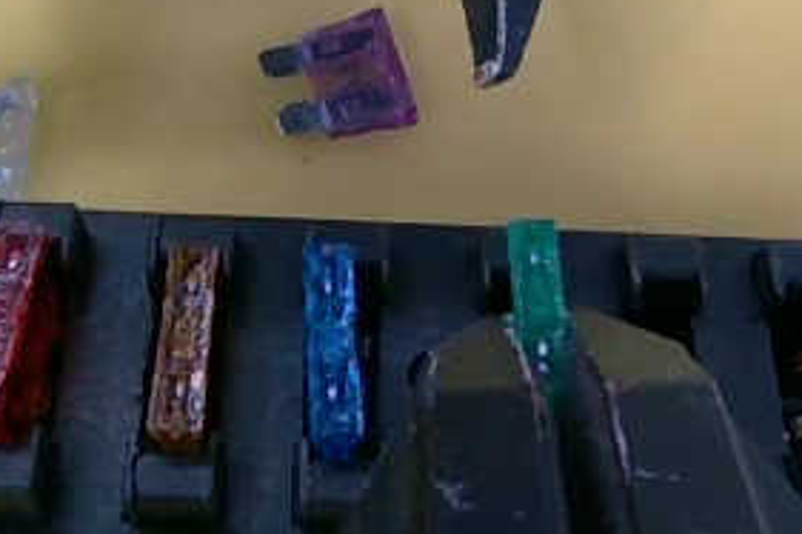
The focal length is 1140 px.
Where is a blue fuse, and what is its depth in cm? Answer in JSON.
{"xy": [335, 346], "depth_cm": 11.3}
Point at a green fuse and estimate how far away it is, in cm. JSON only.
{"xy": [543, 329], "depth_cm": 10.3}
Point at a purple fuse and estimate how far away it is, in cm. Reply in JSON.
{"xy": [346, 58], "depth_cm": 15.6}
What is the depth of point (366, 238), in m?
0.121
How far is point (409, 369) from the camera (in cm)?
11.8
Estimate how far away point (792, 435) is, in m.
0.123
